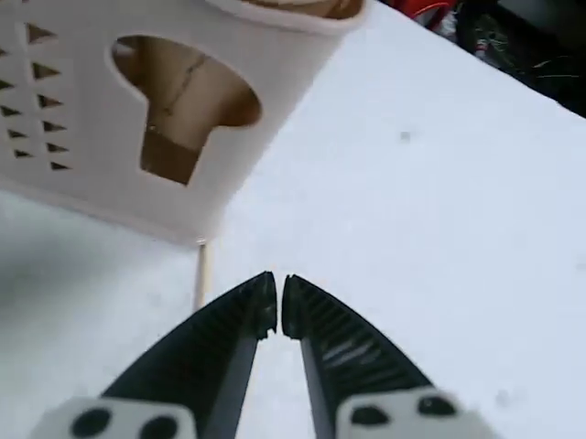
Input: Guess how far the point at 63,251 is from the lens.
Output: 0.210 m
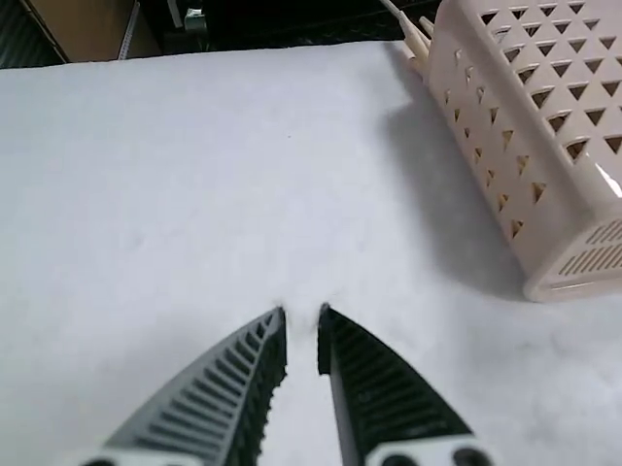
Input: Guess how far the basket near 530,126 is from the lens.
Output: 0.195 m
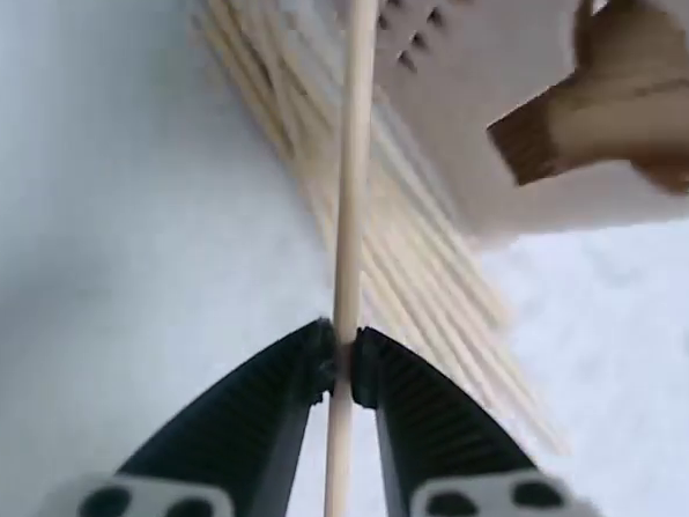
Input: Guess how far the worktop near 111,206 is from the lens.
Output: 0.199 m
